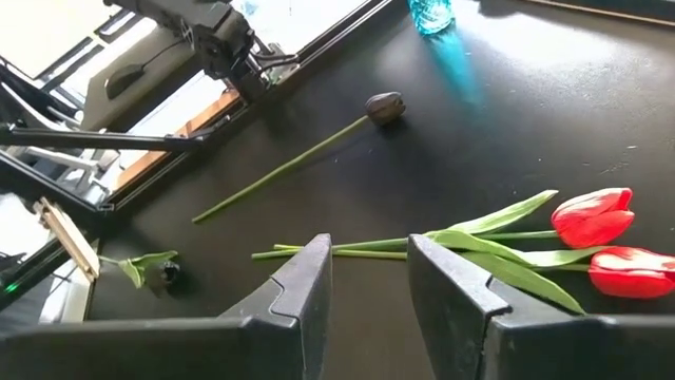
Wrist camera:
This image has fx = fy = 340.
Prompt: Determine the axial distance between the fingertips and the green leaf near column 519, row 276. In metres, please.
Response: Still 0.106 m.

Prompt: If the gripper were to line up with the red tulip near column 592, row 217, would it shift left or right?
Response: Looks like right.

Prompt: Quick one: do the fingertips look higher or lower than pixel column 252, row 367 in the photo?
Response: In the photo, the fingertips appear higher than pixel column 252, row 367.

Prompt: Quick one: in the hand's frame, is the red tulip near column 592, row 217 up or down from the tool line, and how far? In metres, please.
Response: The gripper's vertical error to the red tulip near column 592, row 217, expressed in its own frame, is 0.039 m down.

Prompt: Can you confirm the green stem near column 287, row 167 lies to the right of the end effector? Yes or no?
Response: no

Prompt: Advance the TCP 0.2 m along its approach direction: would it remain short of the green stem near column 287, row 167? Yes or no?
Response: yes

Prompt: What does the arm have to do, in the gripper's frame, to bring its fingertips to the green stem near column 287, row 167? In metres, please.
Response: Move the gripper 0.088 m to the left, 0.078 m down and 0.349 m forward.

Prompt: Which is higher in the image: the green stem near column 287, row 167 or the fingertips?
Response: The green stem near column 287, row 167 is higher in the image.

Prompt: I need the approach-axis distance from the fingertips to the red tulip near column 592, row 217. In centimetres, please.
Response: The red tulip near column 592, row 217: 10.6 cm.

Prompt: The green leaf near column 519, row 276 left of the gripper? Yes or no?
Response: no

